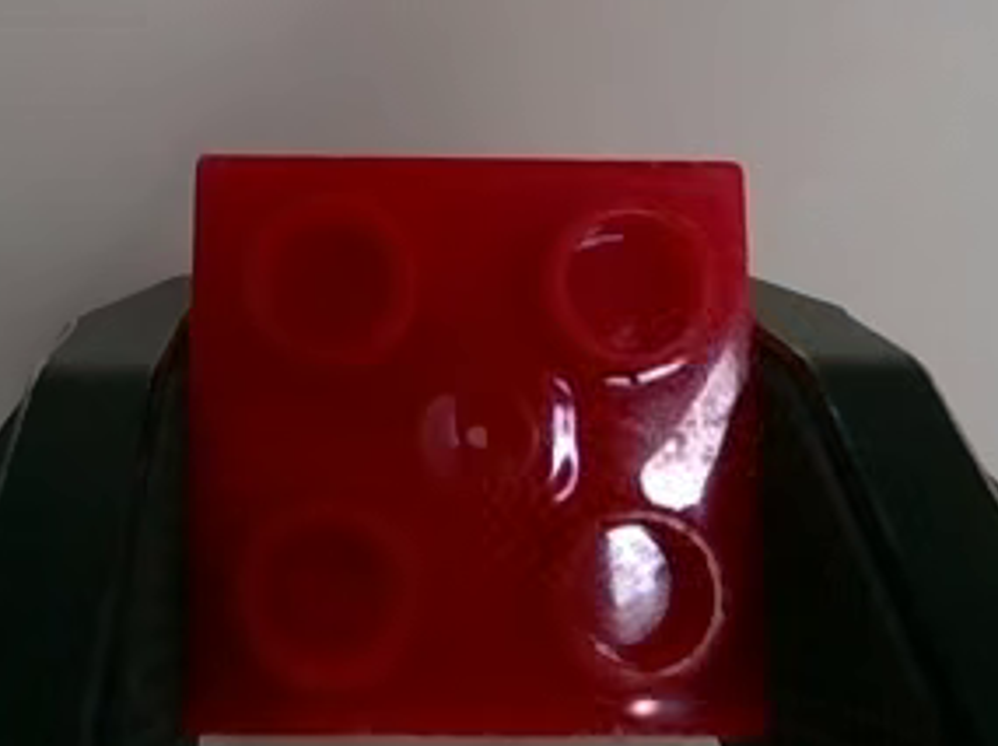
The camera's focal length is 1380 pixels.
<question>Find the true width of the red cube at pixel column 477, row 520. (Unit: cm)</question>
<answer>3.1 cm wide.</answer>
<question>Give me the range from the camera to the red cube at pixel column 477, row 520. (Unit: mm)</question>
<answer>That's 74 mm.</answer>
